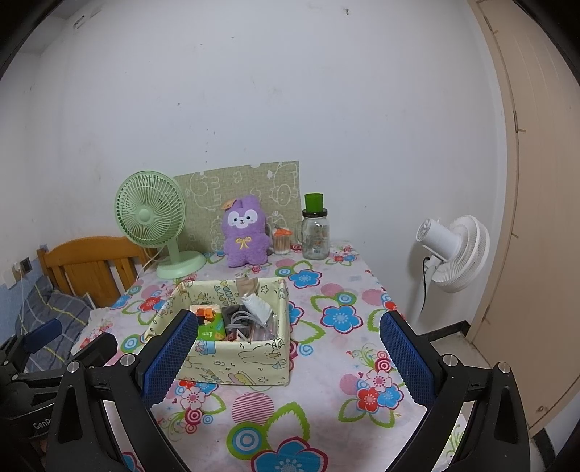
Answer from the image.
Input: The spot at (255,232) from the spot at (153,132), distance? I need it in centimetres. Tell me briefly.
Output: Straight line: 52.7 centimetres.
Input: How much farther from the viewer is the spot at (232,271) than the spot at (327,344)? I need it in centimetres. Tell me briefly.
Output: Approximately 27.5 centimetres.
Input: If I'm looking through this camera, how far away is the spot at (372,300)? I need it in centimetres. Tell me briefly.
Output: Roughly 45.1 centimetres.
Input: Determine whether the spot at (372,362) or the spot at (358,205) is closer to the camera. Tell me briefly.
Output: The nearer one is the spot at (372,362).
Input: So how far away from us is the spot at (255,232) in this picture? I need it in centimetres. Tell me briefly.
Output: 65.1 centimetres.
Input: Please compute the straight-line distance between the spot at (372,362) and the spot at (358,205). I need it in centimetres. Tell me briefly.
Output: It's about 56.9 centimetres.
